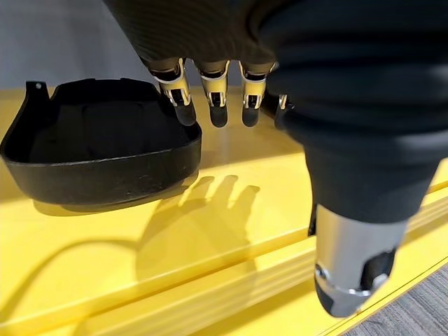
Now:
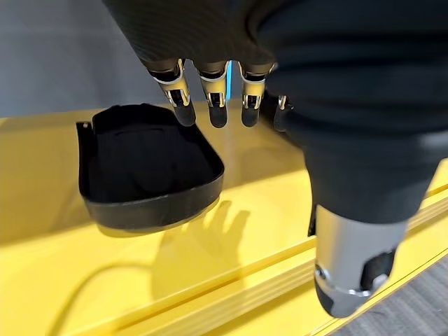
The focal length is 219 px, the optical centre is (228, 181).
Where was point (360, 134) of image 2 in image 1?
on the gripper
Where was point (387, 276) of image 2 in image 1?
on the gripper
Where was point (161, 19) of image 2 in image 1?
on the gripper
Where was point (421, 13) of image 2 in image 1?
on the gripper
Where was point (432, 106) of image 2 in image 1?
on the gripper
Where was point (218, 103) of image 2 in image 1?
on the gripper
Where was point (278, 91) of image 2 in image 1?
on the gripper
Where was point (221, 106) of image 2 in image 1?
on the gripper
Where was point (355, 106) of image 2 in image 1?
on the gripper
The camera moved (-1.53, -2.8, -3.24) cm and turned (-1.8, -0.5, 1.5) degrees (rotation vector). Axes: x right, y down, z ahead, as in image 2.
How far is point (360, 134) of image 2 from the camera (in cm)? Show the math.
Same point in image 1: it moves with the camera, so can't triangulate
Depth by eye ≈ 5.2 cm
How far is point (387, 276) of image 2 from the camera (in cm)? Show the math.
Same point in image 1: it moves with the camera, so can't triangulate
Depth by eye ≈ 7.0 cm
